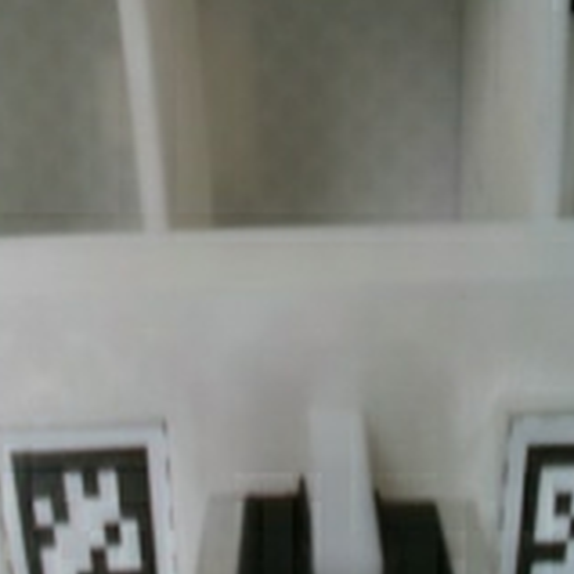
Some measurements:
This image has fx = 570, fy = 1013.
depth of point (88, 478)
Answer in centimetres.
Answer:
Approx. 7.4 centimetres.
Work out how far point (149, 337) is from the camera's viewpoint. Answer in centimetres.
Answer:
Approx. 6.9 centimetres.
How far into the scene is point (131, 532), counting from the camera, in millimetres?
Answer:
Approx. 76 millimetres.
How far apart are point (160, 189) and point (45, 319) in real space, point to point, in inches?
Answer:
Approx. 0.8 inches.
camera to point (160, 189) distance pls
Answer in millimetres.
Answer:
Approx. 83 millimetres.
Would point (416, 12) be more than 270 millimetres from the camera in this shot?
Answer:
No.
